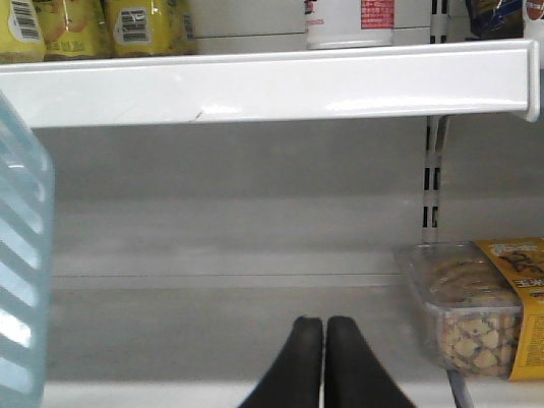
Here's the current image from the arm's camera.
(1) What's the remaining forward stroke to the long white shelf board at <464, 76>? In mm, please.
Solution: 140
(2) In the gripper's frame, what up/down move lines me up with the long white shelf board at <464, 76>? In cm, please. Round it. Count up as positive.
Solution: 5
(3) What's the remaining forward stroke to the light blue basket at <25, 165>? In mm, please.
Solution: 133
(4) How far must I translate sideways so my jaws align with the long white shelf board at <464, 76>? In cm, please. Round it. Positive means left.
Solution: -7
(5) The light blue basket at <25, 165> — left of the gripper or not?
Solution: yes
